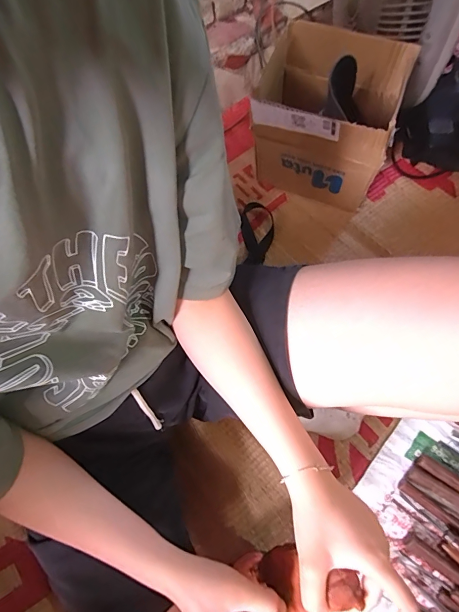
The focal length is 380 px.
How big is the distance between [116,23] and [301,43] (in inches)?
24.89

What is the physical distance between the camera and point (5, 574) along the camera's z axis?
1.789 ft

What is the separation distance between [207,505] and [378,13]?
88.3cm

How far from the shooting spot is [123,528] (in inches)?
14.45

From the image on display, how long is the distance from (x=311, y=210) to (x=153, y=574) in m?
0.666

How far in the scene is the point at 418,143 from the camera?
0.806 meters

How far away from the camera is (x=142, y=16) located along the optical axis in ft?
0.612

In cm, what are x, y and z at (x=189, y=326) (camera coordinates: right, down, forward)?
(-4.1, 2.1, 38.4)

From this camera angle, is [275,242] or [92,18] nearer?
[92,18]

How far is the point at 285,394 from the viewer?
15.19 inches

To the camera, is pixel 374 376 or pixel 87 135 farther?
pixel 374 376

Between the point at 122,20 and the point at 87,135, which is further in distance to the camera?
the point at 87,135

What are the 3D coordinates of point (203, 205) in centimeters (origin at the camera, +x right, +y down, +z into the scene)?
(-1.9, -7.3, 27.4)

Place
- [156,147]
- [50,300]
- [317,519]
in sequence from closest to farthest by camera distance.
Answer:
1. [156,147]
2. [50,300]
3. [317,519]

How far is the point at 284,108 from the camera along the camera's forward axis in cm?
60.0

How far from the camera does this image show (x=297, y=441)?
36.2 cm

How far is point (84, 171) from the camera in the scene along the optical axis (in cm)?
22.0

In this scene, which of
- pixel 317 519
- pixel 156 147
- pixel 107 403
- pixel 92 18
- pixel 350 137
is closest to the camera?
pixel 92 18

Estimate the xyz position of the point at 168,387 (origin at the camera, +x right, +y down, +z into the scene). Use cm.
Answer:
(-6.5, 8.6, 39.9)

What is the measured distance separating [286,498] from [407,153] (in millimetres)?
747

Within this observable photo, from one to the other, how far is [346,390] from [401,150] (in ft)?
2.201

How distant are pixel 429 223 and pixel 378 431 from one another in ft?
1.398

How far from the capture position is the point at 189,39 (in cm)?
20.9
